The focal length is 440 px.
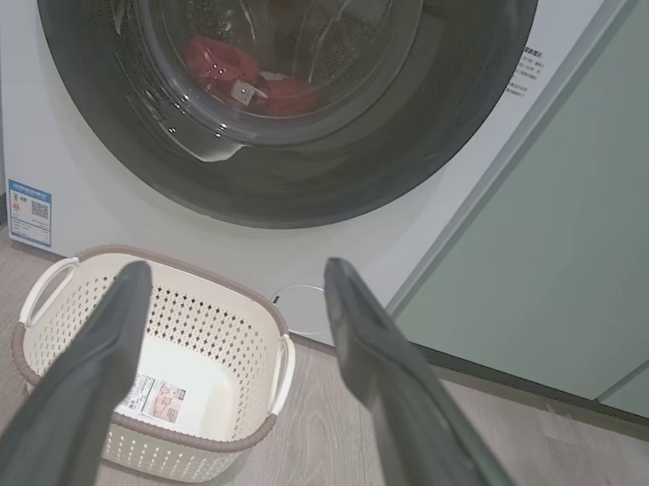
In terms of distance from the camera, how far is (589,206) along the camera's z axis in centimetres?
62.2

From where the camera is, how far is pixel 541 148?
57.2 centimetres

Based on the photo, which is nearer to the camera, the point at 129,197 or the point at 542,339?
the point at 129,197

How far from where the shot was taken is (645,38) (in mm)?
500

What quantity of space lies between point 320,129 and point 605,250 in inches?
17.01

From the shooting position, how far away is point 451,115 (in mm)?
492

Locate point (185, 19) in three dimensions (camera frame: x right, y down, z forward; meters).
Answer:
(-0.181, -0.295, 0.553)

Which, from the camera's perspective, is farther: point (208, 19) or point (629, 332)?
point (629, 332)

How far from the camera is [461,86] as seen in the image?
477 mm

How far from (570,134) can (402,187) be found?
0.208 meters

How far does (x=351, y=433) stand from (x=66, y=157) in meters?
0.597

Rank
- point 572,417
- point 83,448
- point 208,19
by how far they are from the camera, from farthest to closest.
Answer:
1. point 572,417
2. point 208,19
3. point 83,448

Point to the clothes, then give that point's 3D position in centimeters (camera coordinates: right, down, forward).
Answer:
(214, 61), at (-14.9, -24.8, 58.1)

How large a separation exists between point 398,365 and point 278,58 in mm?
595

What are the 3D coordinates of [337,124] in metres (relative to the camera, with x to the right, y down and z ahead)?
(0.015, -0.147, 0.552)

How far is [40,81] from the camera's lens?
1.652ft

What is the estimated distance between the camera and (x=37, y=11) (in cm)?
45.4

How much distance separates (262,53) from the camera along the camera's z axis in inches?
23.40
